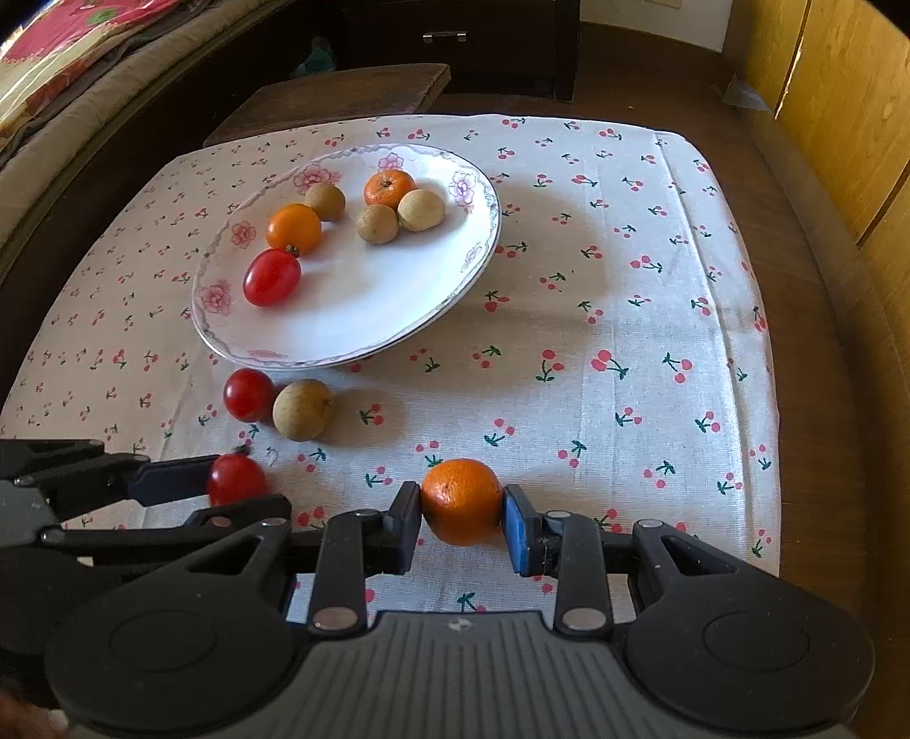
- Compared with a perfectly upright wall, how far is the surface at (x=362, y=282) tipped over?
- About 89°.
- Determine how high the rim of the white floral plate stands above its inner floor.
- About 3.1 centimeters.
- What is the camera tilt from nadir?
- About 30°.
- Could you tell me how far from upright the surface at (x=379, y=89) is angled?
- About 89°.
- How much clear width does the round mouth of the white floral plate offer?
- About 16.8 centimeters.
